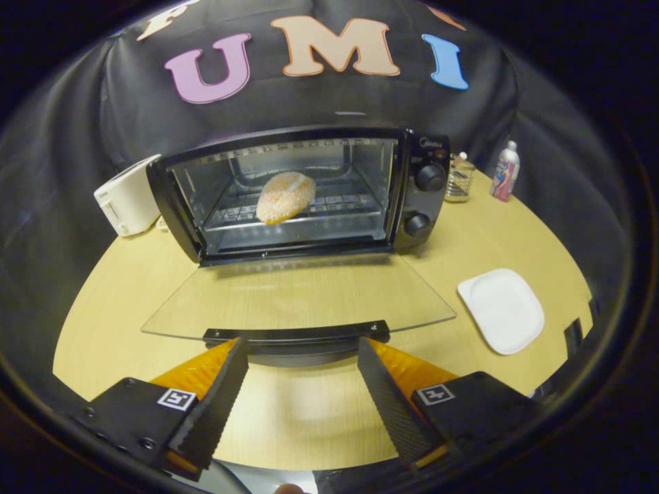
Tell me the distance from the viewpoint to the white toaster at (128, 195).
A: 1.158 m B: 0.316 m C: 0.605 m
B
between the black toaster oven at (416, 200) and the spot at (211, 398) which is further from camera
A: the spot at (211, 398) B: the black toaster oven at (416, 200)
B
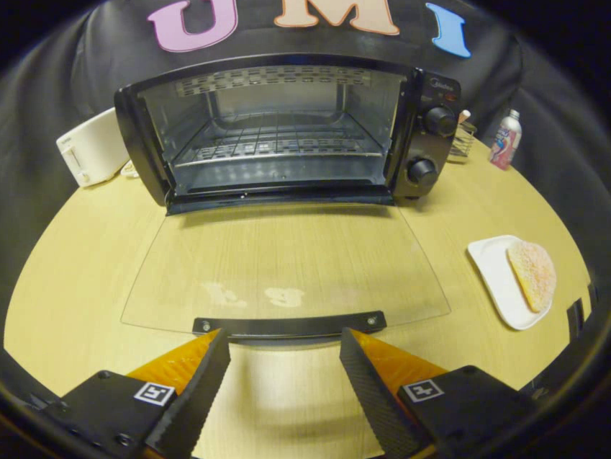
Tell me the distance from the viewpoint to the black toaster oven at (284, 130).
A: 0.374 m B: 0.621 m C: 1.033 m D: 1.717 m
A
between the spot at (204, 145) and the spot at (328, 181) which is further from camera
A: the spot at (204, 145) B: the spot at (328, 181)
A
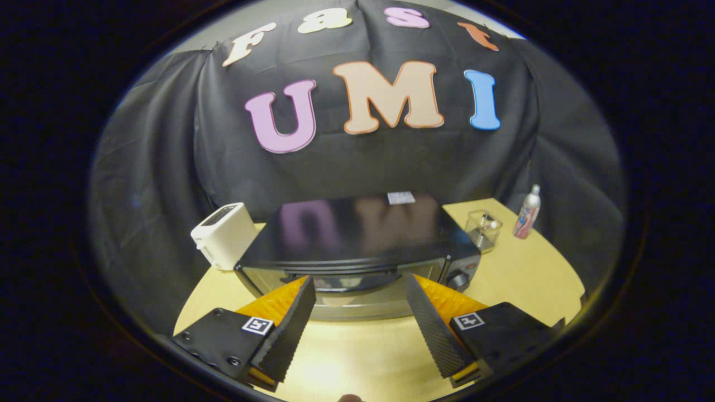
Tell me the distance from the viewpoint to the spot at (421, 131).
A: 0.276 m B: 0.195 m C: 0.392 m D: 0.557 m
D
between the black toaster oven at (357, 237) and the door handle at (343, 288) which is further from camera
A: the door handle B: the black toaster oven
B
